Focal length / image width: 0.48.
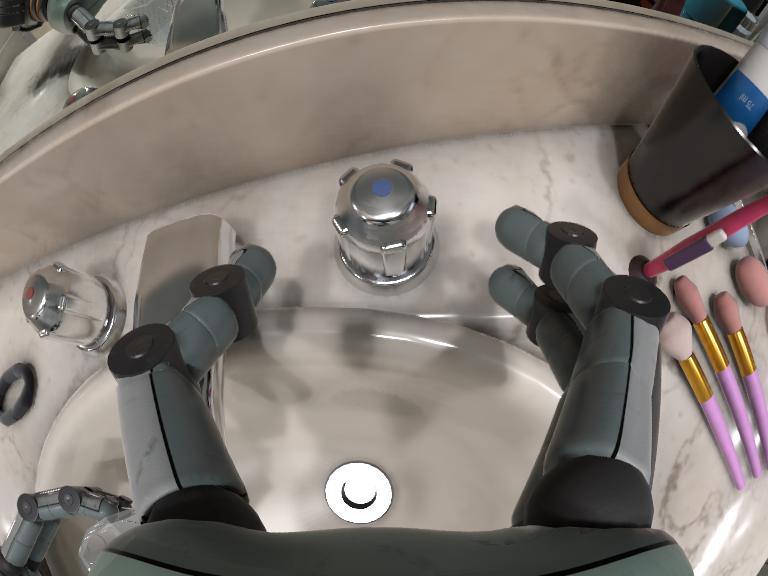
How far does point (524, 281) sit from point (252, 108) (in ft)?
0.497

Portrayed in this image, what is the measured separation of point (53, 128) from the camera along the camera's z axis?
132 millimetres

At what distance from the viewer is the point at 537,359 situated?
0.612ft

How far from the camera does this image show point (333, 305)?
20.5 cm

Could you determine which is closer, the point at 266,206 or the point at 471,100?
the point at 471,100

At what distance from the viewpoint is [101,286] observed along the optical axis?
0.196 meters

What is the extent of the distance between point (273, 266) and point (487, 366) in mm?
121

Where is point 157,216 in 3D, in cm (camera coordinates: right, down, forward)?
(-16.1, -5.1, 22.5)

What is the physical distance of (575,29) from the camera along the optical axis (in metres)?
0.140

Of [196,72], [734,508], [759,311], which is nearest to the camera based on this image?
[196,72]

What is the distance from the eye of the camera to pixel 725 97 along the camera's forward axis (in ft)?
0.400

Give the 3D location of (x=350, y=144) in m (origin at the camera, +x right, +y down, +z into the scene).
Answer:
(-0.021, -0.088, 0.214)

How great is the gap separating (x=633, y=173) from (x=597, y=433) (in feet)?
0.736

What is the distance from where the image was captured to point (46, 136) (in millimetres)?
131

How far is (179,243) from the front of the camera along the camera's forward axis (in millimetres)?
162

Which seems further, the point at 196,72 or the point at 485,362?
the point at 485,362

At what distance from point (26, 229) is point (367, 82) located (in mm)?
263

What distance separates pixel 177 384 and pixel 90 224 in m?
0.230

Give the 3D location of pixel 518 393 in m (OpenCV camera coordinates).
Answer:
(0.073, 0.057, 0.185)

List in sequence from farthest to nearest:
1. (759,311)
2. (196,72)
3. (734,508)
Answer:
(759,311) → (734,508) → (196,72)

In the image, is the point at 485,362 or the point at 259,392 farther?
the point at 259,392

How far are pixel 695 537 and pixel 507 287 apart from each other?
256mm

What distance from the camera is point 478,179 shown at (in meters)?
0.222
